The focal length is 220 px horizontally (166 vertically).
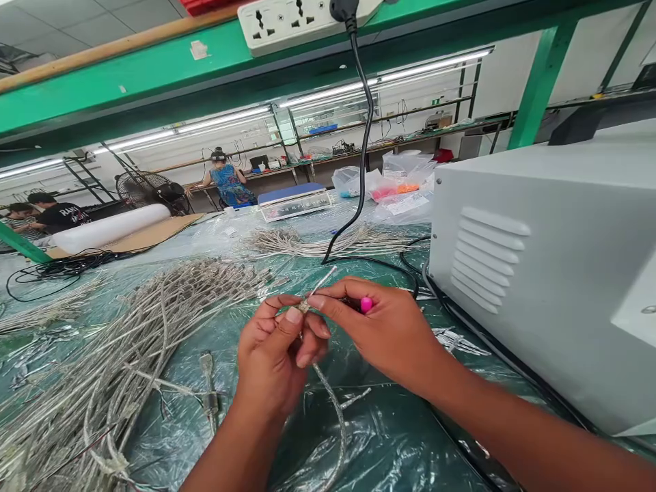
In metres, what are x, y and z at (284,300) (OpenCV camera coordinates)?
(-0.045, 0.074, 0.215)

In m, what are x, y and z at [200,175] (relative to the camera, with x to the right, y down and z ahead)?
(-1.677, -1.226, 2.616)

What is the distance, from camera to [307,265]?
520mm

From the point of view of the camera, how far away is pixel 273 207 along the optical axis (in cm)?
83.3

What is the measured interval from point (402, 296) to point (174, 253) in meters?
0.825

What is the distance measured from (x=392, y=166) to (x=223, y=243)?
74.8cm

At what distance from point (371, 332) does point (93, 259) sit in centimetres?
115.6

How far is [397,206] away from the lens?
732 millimetres

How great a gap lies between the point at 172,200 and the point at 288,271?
142.0 cm

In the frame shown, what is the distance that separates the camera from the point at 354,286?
19.3 centimetres

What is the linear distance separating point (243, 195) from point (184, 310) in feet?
8.140

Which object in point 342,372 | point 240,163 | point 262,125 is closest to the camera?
point 342,372

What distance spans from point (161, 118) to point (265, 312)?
79.9 cm

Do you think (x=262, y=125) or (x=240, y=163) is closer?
(x=240, y=163)

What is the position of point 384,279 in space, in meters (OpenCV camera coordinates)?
(0.104, 0.084, 0.438)

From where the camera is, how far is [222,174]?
7.512 feet

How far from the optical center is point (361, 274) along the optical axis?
0.457 m

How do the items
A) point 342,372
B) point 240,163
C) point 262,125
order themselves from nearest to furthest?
1. point 342,372
2. point 240,163
3. point 262,125

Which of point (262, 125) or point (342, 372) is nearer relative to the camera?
point (342, 372)

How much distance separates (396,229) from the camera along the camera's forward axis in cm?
63.5

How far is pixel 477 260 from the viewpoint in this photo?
0.266 meters

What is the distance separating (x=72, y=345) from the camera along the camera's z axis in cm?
35.7
